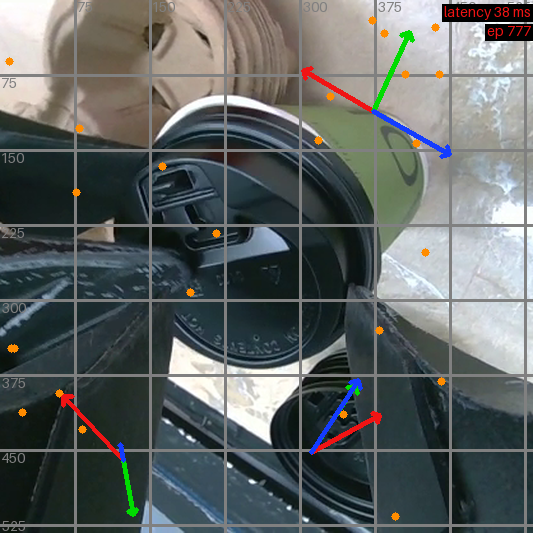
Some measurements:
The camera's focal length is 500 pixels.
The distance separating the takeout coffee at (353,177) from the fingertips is 0.045 meters.
